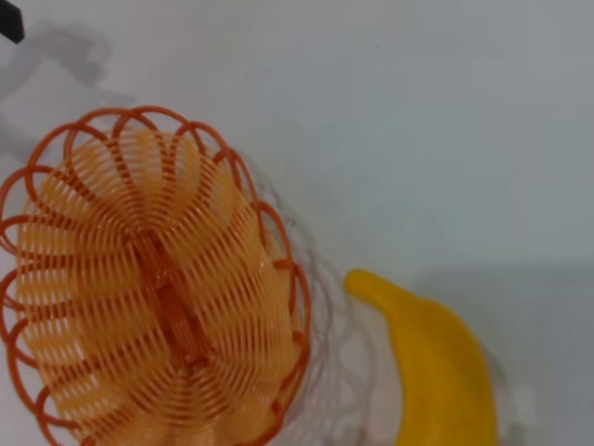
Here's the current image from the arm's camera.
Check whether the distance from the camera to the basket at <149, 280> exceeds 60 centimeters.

no

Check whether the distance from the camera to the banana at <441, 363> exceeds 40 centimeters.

no

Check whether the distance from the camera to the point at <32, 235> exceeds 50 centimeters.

no

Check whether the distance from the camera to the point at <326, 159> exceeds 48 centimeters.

no

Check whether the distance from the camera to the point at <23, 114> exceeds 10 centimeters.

yes

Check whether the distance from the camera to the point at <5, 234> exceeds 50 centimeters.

no

